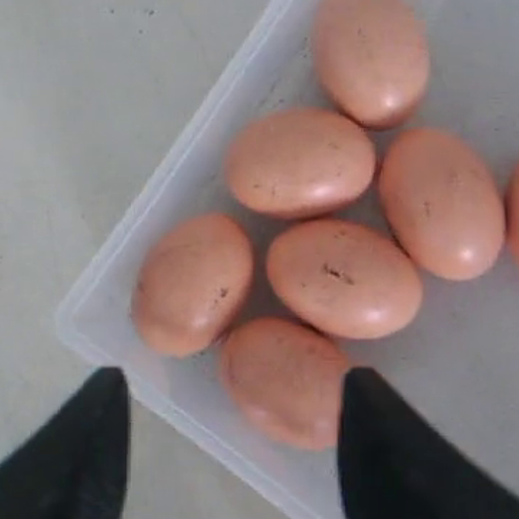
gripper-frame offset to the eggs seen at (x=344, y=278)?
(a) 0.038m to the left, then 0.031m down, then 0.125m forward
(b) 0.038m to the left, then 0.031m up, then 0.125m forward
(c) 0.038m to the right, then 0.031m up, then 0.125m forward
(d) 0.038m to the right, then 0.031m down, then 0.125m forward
(d)
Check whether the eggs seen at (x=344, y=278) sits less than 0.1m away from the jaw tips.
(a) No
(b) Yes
(a)
